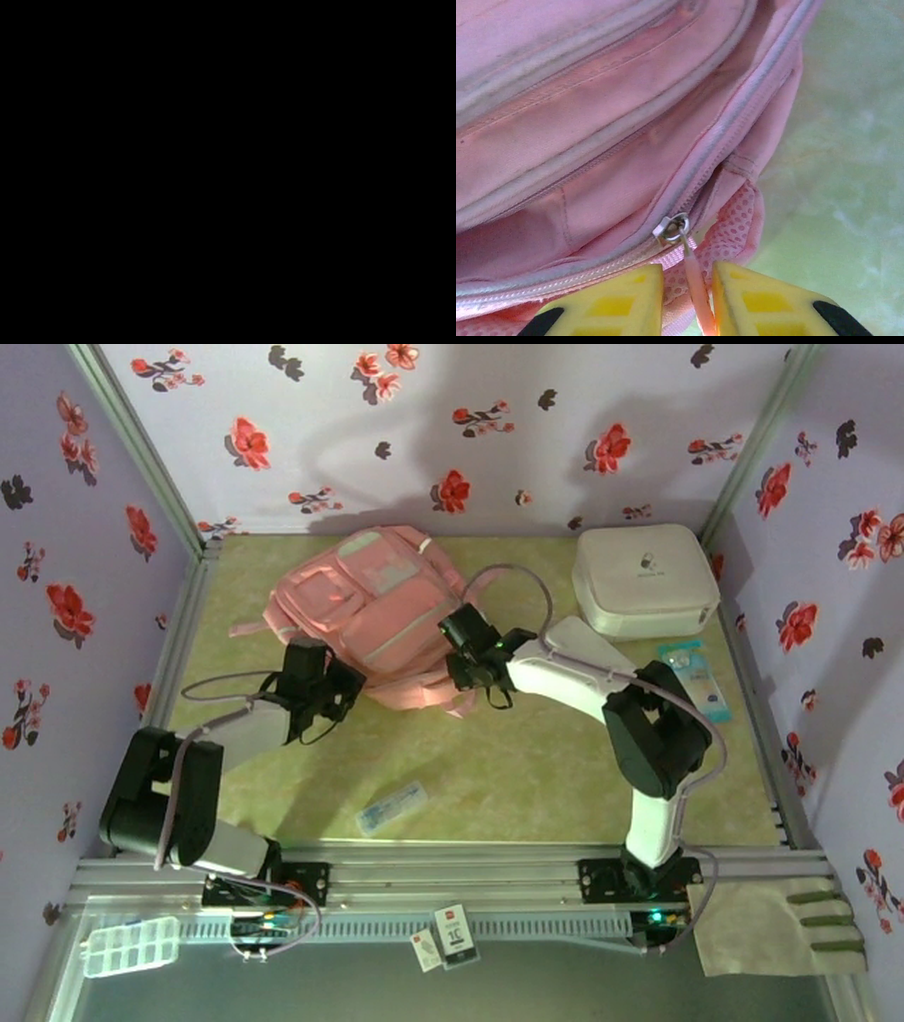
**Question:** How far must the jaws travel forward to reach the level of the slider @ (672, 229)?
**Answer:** 0.7 in.

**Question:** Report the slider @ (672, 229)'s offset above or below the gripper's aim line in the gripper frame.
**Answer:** 0.2 in up.

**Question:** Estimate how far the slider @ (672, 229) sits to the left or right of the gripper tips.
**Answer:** 0.2 in left.

